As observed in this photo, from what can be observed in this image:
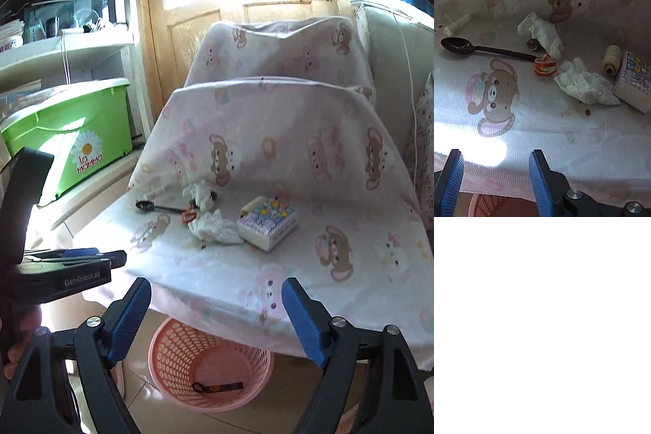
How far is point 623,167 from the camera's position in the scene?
18.3 centimetres

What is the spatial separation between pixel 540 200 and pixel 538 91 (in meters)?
0.138

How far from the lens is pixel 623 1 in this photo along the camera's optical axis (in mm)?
251

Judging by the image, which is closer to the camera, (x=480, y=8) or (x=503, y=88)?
(x=503, y=88)

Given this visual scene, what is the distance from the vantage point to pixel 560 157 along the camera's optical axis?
0.174m

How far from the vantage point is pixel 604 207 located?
0.080 m

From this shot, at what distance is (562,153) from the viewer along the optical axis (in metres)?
0.177

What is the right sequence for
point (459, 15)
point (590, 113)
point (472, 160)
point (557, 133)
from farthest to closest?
point (459, 15) > point (590, 113) > point (557, 133) > point (472, 160)

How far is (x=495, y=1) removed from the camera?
26.7 cm

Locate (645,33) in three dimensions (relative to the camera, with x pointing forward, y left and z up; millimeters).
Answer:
(287, -171, 115)

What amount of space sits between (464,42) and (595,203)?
21.9cm

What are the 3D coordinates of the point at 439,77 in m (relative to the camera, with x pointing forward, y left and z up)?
(0.194, 0.106, 0.033)

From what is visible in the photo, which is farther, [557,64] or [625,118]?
[557,64]

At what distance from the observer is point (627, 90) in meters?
0.221

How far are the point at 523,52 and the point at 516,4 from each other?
0.081 metres

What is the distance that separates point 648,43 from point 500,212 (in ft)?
1.694

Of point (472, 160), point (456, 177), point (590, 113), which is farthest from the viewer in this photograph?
point (590, 113)

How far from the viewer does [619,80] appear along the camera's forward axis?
0.733 feet

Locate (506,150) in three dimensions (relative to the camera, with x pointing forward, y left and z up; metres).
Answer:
(0.165, 0.028, -0.035)

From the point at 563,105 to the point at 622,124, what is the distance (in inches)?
2.75

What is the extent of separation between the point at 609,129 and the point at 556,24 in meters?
0.172

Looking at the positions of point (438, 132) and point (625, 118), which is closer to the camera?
point (438, 132)

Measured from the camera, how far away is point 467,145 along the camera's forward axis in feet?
0.523
